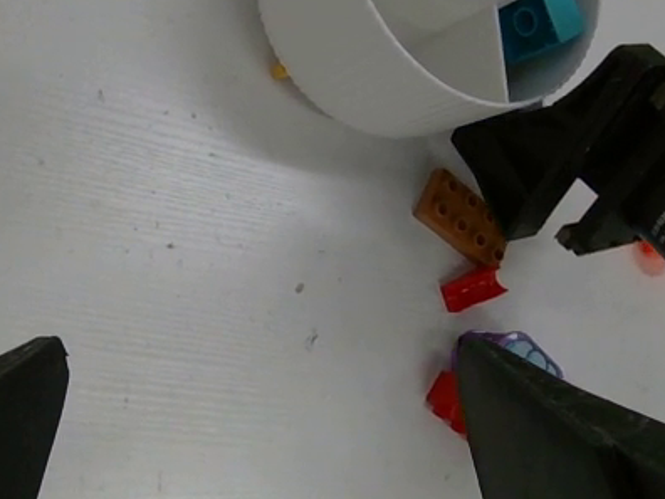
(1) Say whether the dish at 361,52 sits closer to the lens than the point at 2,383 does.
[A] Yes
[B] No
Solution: [B] No
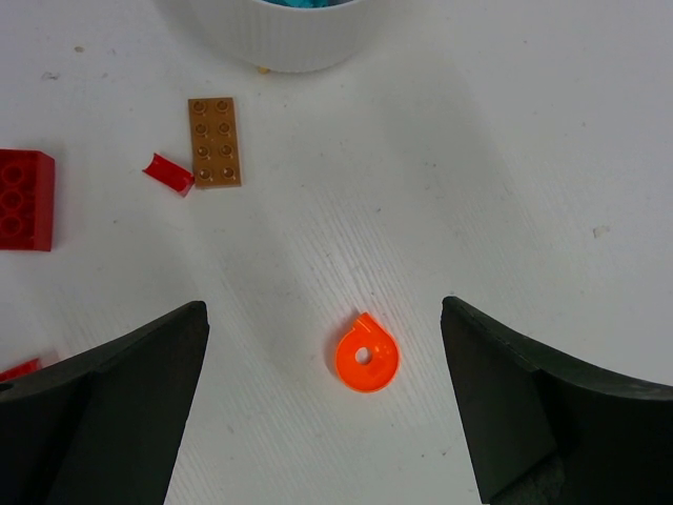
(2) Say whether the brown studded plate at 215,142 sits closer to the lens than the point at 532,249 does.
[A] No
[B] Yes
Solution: [B] Yes
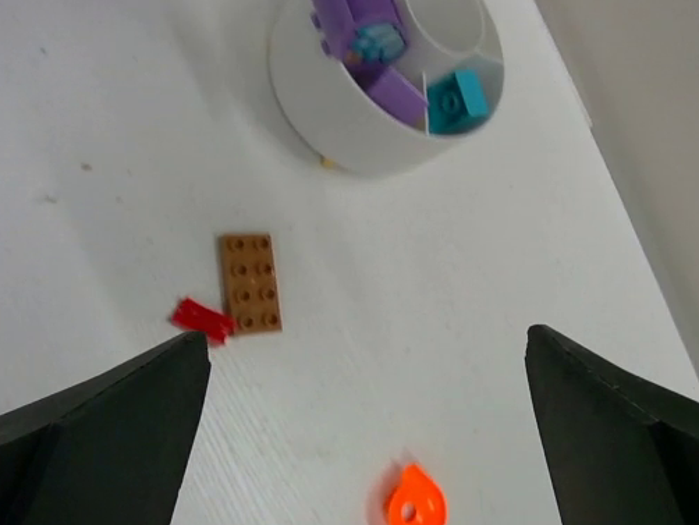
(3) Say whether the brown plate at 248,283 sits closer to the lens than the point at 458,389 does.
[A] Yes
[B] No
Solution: [A] Yes
